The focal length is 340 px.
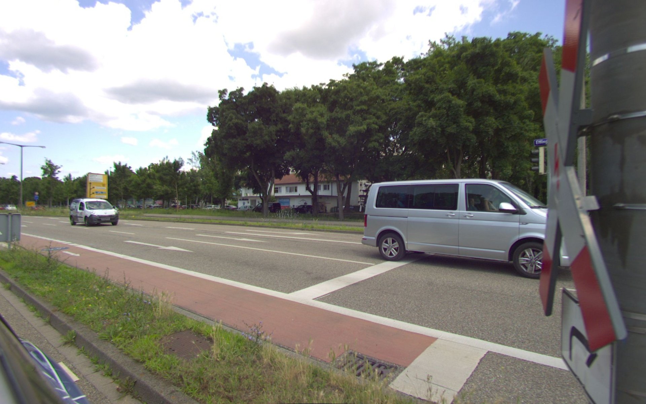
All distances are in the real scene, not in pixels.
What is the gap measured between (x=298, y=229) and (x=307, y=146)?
17474 mm

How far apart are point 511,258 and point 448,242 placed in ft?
3.97

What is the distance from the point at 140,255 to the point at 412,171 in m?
21.0

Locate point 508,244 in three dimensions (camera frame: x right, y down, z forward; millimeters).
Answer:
(3722, 837, 6549)

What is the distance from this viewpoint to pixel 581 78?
1176 mm

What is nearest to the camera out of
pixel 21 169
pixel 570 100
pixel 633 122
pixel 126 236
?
pixel 570 100

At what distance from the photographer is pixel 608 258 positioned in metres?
8.47

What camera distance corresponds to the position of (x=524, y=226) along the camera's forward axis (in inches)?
265

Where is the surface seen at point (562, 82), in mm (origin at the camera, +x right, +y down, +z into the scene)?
(1026, -483, 1412)

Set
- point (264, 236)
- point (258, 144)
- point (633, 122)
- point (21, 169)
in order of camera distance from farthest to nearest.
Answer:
point (21, 169)
point (258, 144)
point (633, 122)
point (264, 236)

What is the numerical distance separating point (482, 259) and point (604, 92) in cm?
611

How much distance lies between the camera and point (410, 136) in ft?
75.8

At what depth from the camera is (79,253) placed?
32.4ft

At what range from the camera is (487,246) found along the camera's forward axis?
6.78m

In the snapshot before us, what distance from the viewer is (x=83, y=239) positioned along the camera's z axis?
14021 millimetres

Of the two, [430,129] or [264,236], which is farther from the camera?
[430,129]

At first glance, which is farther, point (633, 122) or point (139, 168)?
point (139, 168)

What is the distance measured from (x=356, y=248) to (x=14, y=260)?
25.7ft

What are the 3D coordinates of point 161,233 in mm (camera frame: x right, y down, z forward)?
(-7561, 1537, 16218)

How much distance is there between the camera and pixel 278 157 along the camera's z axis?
1320 inches

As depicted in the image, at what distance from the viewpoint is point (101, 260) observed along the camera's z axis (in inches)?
344

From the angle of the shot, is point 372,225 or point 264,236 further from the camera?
point 264,236

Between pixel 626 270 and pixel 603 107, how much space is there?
837 inches
